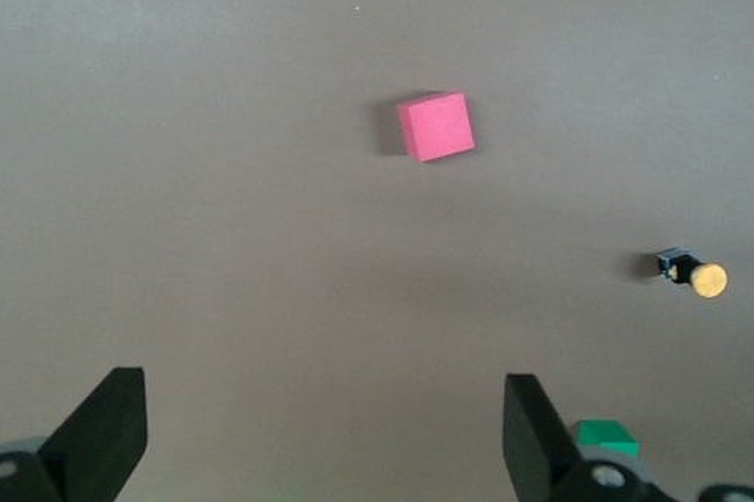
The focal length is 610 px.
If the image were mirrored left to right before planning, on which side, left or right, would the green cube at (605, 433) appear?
left
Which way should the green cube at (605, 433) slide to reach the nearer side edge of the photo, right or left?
right
